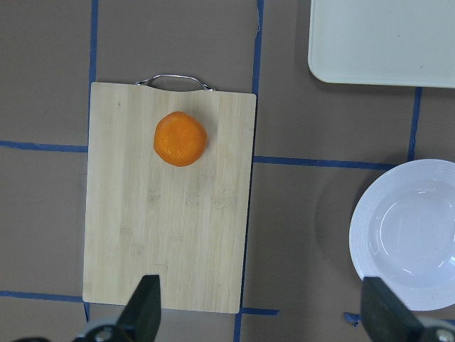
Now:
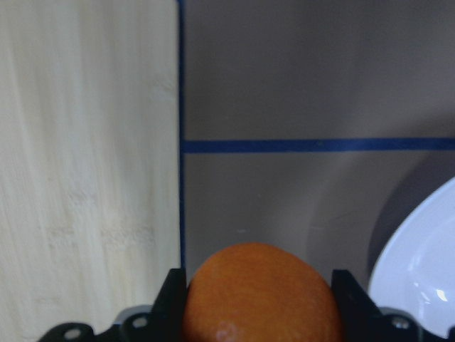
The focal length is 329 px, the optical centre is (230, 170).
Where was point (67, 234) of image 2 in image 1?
[195, 197]
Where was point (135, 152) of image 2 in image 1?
[234, 156]
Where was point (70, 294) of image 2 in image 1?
[188, 235]
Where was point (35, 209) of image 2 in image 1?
[184, 182]
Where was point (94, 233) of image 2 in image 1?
[208, 197]
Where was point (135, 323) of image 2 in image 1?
on the gripper
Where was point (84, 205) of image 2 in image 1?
[206, 181]
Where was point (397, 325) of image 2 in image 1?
on the gripper
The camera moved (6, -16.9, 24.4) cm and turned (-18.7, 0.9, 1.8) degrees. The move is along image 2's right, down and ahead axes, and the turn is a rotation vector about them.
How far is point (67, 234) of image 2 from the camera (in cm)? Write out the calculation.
In image 1: (195, 197)
Lens distortion: small
With the camera's turn undone = (195, 197) rotated by (18.7, -0.9, -1.8) degrees = (188, 89)
Shift in y = 89 - 234 = -145 px
Pixels from centre = 89 - 170 = -81 px
Depth = (focal length × move down - pixels from centre × move ahead) / shift = (329 × (-16.9) - (-81) × 24.4) / (-145) = (-5560.1 - (-1976.4)) / (-145) = -3583.7 / (-145) = 24.7 cm
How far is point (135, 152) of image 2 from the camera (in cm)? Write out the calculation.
In image 1: (234, 156)
Lens distortion: small
With the camera's turn undone = (234, 156) rotated by (18.7, -0.9, -1.8) degrees = (227, 43)
Shift in y = 43 - 152 = -109 px
Pixels from centre = 43 - 170 = -127 px
Depth = (focal length × move down - pixels from centre × move ahead) / shift = (329 × (-16.9) - (-127) × 24.4) / (-109) = (-5560.1 - (-3098.8)) / (-109) = -2461.3 / (-109) = 22.6 cm
